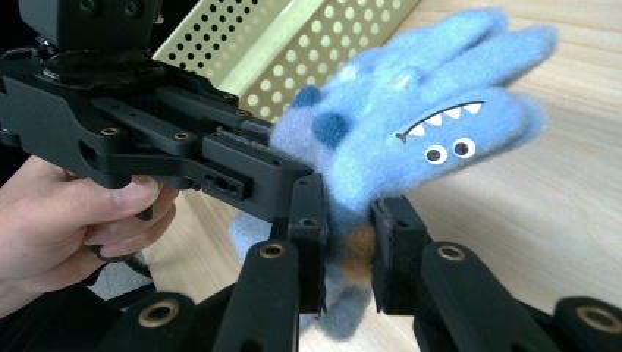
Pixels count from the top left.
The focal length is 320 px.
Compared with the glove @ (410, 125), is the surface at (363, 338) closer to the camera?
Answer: no
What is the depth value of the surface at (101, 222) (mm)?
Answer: 139
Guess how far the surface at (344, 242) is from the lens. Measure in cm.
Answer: 8.7
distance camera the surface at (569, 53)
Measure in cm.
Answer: 20.2
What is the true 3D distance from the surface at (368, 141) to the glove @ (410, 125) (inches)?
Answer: 0.5
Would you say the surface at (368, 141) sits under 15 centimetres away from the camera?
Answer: yes
